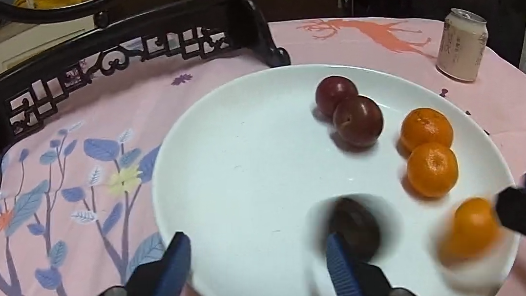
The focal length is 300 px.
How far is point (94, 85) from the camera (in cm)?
36.1
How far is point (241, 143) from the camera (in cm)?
24.0
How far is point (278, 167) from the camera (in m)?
0.223
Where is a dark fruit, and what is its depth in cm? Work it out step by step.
Location: (334, 89)
Opposite edges: (317, 107), (349, 79)
Size in the image = sqrt((349 - 317)^2 + (107 - 79)^2) = 43 px
Physical size: about 3.7 cm
Distance from the camera = focal length * physical size / size in the image = 300 * 3.7 / 43 = 25.8 cm
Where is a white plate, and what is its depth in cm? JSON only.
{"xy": [247, 171], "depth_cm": 22.1}
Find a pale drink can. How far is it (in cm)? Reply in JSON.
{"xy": [464, 41], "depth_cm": 29.2}
